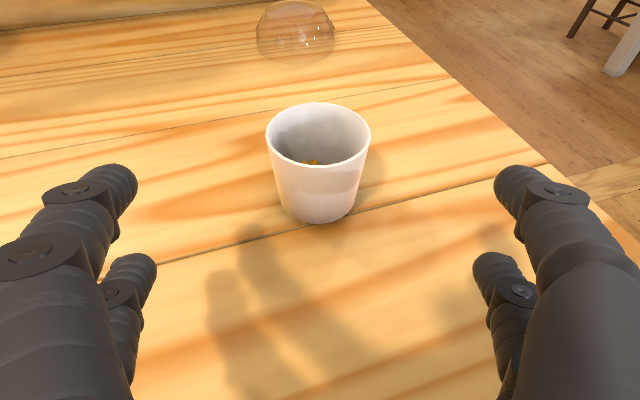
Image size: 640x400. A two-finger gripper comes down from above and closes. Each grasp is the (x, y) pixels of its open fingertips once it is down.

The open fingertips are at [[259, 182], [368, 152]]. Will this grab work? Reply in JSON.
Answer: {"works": true}

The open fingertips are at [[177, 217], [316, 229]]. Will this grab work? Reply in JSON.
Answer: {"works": false, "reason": "slips"}

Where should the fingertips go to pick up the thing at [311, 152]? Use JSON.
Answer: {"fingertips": [[253, 169], [381, 171]]}

